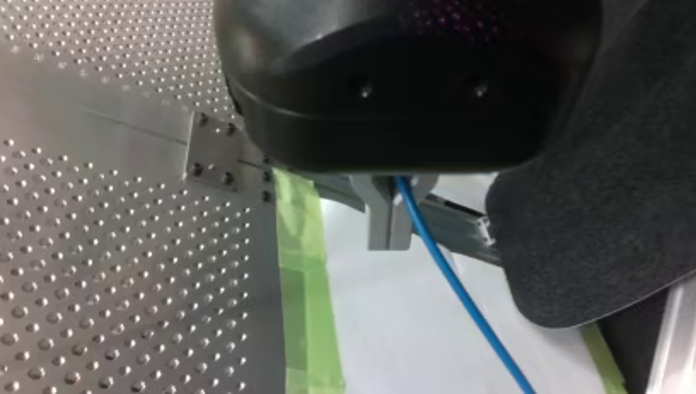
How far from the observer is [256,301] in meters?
0.43

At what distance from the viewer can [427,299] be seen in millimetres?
549

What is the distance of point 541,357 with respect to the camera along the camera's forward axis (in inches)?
22.96

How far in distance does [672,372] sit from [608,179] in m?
0.22

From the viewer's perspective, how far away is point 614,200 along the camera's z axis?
1.876 feet

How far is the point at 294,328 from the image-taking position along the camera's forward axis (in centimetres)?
43.4

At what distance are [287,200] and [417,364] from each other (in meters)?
0.21

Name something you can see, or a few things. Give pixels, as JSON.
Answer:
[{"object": "cable", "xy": [461, 299]}]

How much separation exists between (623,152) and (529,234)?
14.6 cm

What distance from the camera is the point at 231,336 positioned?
0.40 m

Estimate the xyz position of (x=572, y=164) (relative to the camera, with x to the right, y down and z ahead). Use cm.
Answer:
(27.9, -4.0, 64.7)

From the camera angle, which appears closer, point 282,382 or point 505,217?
point 282,382

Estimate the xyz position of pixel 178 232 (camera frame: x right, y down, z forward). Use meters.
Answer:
(-0.145, 0.031, 0.443)

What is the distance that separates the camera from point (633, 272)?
1.712ft

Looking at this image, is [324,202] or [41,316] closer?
[41,316]

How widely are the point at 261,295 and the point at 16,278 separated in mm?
178

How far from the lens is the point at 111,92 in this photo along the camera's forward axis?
1.707ft

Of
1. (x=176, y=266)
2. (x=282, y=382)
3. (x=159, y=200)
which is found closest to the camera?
(x=282, y=382)
